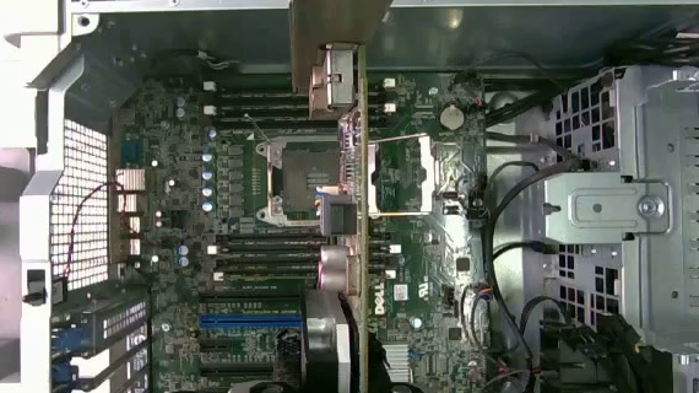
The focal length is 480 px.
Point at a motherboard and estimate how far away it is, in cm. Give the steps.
Location: (228, 171)
Opposite edges: (128, 237), (480, 239)
Size in pixels = sqrt((480 - 128)**2 + (239 - 237)**2) = 352 px
Physical size ~ 29.2 cm
Distance from the camera = focal length * physical size / size in pixels = 480 * 29.2 / 352 = 39.8 cm
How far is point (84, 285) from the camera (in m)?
0.330
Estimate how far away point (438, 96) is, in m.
0.409
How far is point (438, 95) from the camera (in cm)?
40.9
